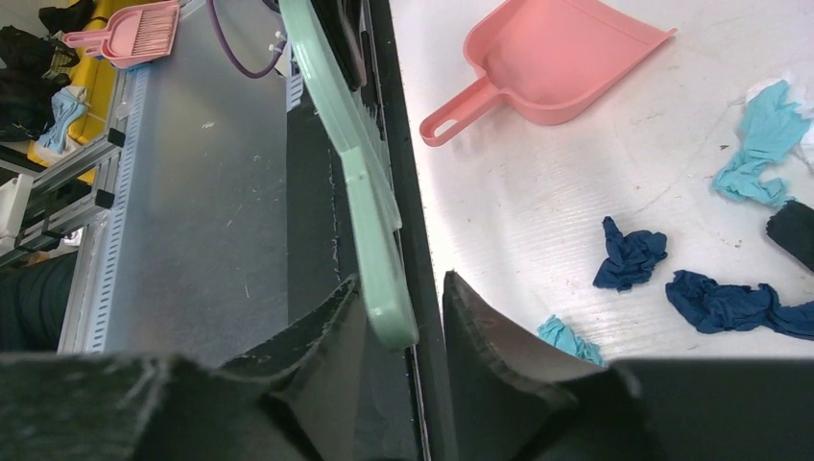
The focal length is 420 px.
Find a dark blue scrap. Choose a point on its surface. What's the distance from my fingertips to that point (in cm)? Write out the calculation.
Where the fingertips would meet: at (404, 283), depth ≈ 14.9 cm
Dark blue scrap: at (636, 249), depth ≈ 28.1 cm
Forward = object depth - fingertip depth = 28.1 - 14.9 = 13.2 cm
Right of the fingertips ≈ 15.7 cm
Down from the fingertips ≈ -0.8 cm
Total distance = √(forward² + right² + down²) = √(13.2² + 15.7² + (-0.8)²) = 20.5 cm
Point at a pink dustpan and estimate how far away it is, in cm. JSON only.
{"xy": [552, 50], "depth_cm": 37.8}
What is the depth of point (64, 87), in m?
2.037
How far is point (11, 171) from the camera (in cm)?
200.4
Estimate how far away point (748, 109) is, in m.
0.273
